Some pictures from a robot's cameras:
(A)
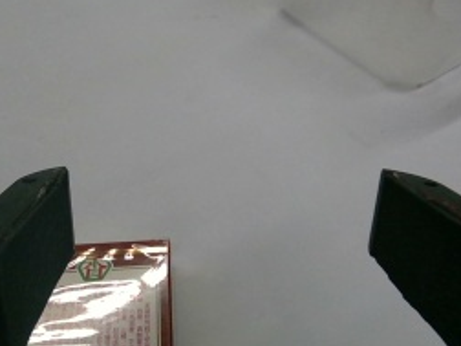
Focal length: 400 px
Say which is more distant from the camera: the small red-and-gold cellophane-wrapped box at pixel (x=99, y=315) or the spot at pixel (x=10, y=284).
The small red-and-gold cellophane-wrapped box at pixel (x=99, y=315).
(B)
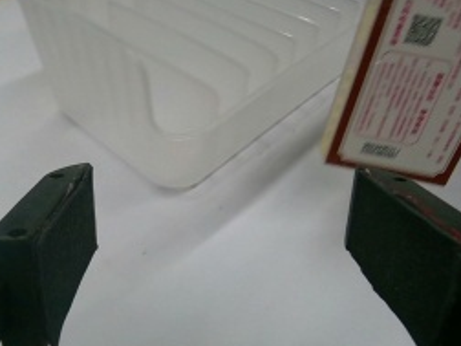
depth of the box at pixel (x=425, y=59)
About 16.8 centimeters.
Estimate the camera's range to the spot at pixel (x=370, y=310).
About 20.0 centimeters.
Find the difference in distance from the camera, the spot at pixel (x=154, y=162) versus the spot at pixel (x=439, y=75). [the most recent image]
About 4.5 centimeters.
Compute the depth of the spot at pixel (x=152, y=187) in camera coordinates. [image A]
About 20.5 centimeters.
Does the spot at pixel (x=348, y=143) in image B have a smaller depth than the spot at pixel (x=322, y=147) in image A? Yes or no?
Yes.
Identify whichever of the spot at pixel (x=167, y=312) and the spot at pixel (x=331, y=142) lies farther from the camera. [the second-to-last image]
The spot at pixel (x=331, y=142).
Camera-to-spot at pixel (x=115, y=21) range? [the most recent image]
About 26.8 centimeters.
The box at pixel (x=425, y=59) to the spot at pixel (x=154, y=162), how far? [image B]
About 13.4 centimeters.
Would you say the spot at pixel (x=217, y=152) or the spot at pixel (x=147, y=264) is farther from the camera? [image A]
The spot at pixel (x=217, y=152).
